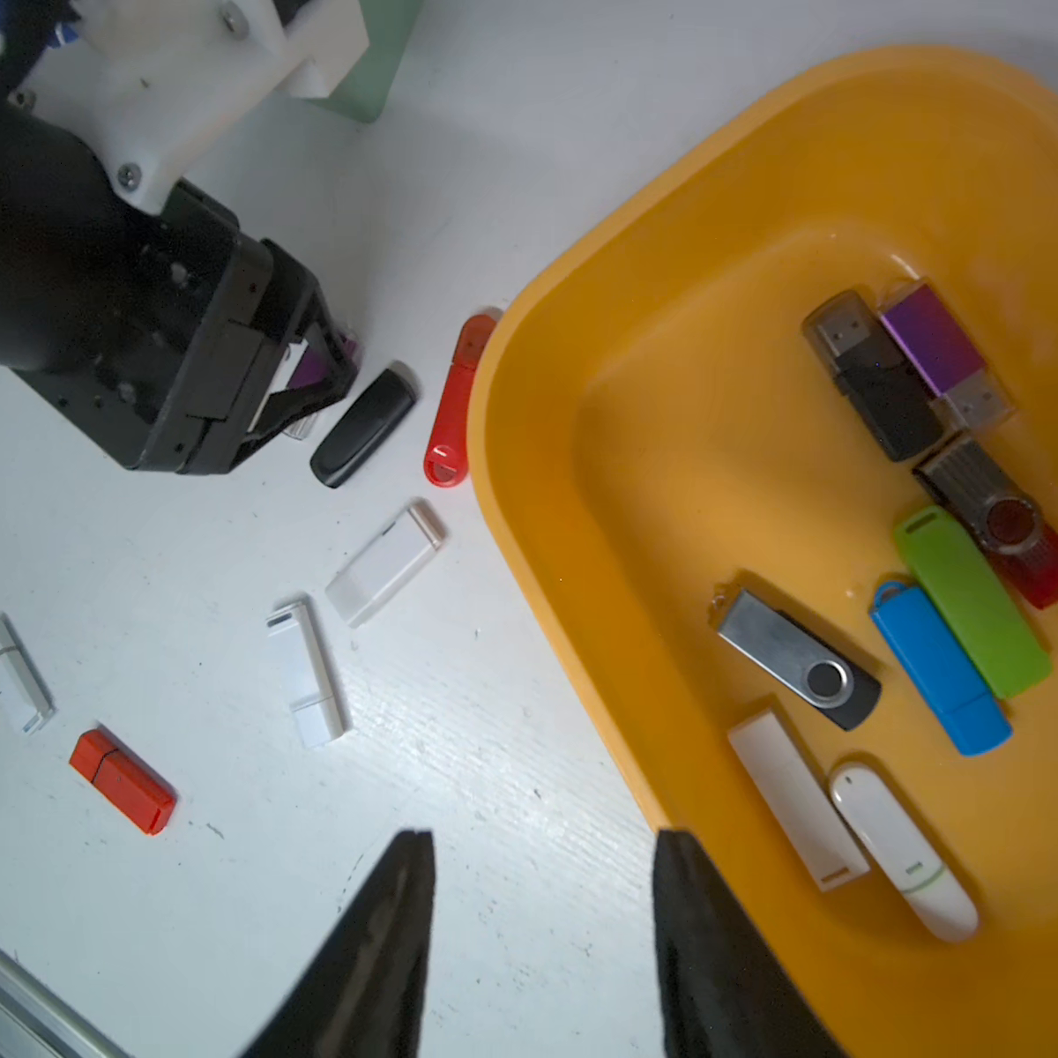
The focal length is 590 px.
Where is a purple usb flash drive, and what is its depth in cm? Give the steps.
Location: (917, 317)
Edge pixels: (900, 296), (994, 423)
Size in the image = √((994 - 900)² + (423 - 296)²) = 158 px
Actual size ≈ 4.7 cm
Distance from the camera = focal length · actual size / size in the image = 590 · 4.7 / 158 = 17.6 cm
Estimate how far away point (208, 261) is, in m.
0.149
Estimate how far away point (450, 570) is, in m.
0.235
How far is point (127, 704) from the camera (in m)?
0.274
